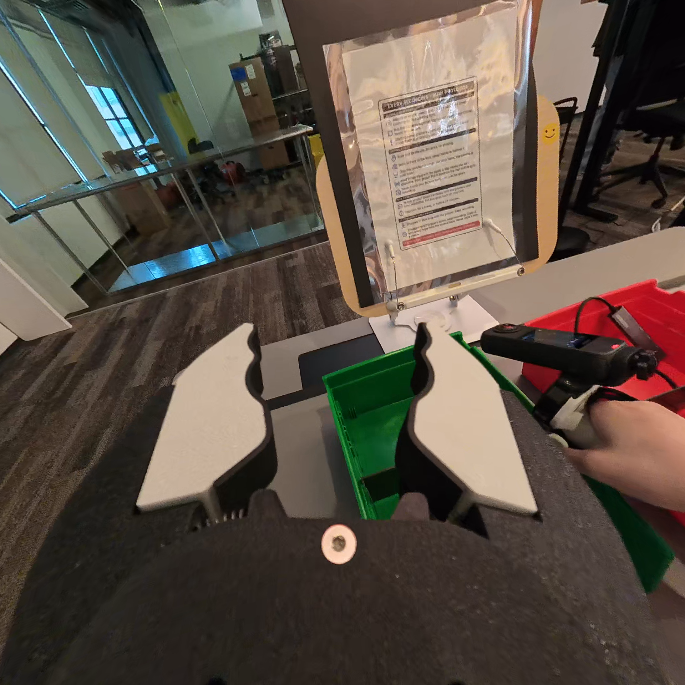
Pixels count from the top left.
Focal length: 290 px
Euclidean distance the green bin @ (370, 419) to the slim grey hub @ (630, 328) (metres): 0.40
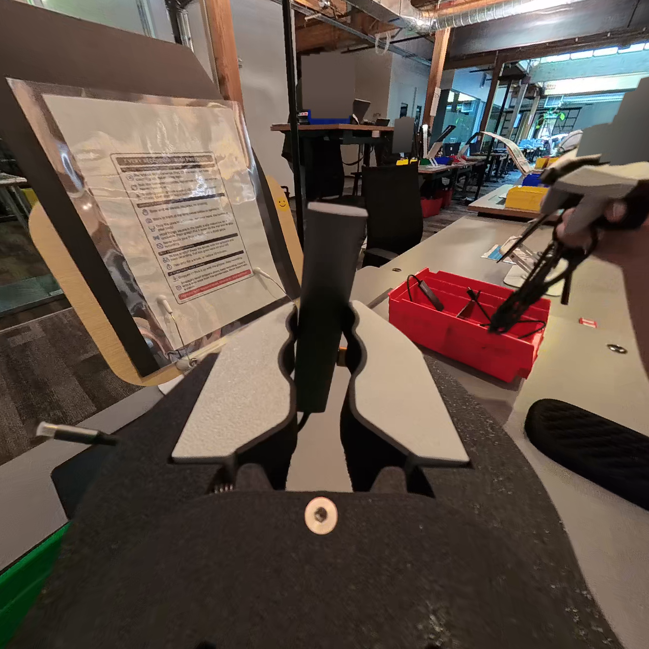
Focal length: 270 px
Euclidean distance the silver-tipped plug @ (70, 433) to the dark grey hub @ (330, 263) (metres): 0.22
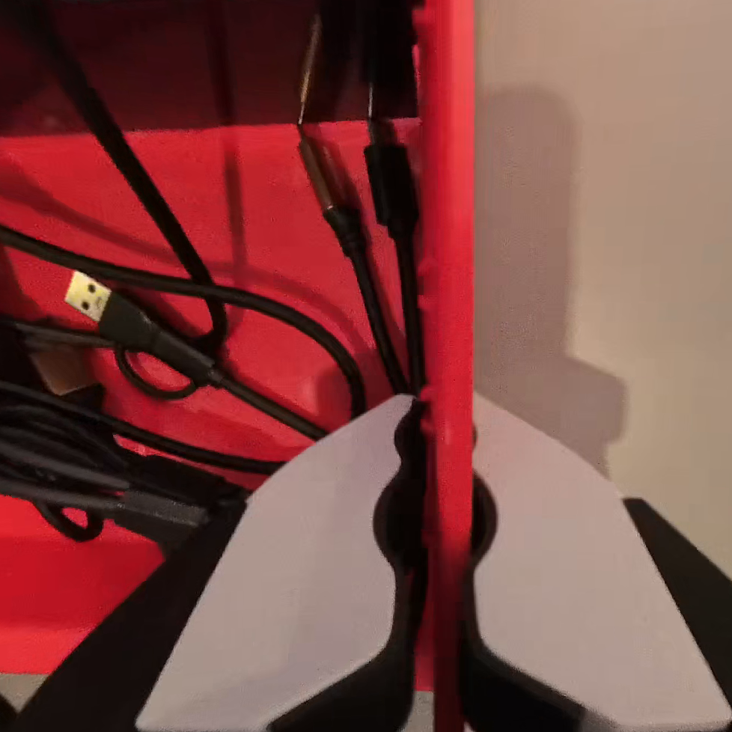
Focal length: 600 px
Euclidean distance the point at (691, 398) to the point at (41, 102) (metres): 0.19
